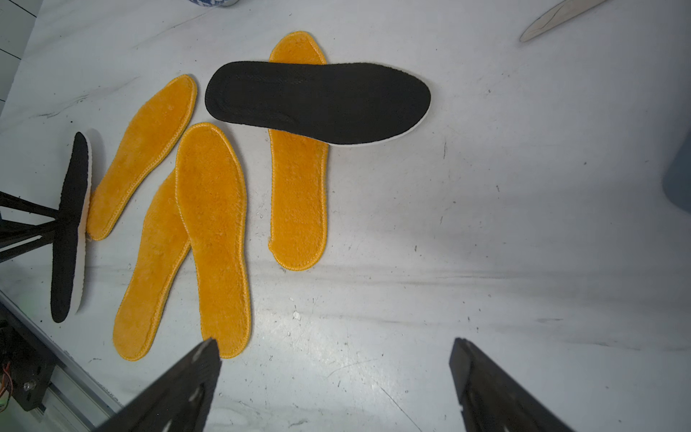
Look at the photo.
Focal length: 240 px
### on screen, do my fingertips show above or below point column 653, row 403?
above

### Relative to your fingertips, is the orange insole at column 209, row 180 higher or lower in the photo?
higher

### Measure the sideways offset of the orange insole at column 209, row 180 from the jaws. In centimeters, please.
left by 14.3 centimetres

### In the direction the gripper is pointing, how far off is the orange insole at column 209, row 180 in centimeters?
19.4 centimetres

